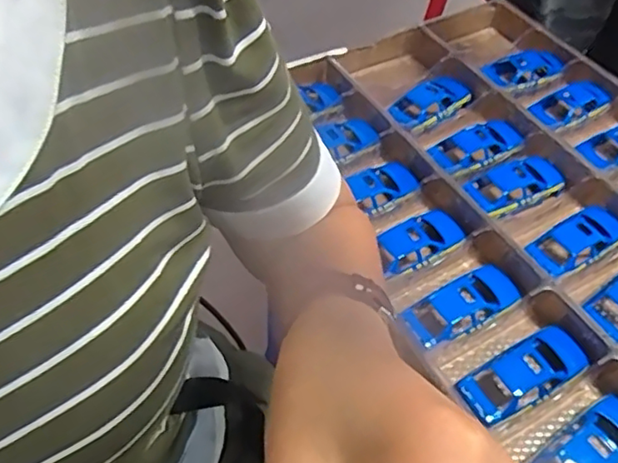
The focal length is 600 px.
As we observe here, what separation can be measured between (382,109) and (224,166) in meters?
0.444

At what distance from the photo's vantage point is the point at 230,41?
0.263m

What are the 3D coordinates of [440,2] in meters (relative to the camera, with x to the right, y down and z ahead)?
(0.301, -0.526, 1.385)

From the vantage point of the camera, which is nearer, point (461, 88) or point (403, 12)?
point (461, 88)

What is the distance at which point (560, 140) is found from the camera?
0.684 m

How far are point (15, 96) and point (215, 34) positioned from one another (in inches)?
3.57

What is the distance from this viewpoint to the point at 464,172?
67.9 centimetres

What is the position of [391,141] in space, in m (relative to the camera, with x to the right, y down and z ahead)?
(0.095, -0.103, 0.696)

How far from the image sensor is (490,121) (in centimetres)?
74.5

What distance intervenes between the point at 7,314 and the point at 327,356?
125 millimetres

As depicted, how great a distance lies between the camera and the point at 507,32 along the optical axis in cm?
89.3

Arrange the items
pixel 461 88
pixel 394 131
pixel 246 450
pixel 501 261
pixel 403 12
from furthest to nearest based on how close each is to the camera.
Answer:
pixel 403 12, pixel 461 88, pixel 394 131, pixel 501 261, pixel 246 450

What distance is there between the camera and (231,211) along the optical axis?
13.17 inches

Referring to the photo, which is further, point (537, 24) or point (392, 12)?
point (392, 12)

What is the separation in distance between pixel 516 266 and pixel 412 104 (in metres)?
0.271

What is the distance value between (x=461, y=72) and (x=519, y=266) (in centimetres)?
30.3

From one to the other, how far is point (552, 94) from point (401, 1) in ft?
4.869

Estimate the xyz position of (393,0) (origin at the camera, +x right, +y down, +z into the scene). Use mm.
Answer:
(302, -826, 2157)

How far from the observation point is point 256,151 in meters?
0.307

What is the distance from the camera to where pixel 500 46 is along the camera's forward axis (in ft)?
2.964

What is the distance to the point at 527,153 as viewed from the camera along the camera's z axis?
71.4cm

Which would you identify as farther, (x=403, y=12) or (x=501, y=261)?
(x=403, y=12)

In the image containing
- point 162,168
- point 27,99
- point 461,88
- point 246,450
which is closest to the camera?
point 27,99
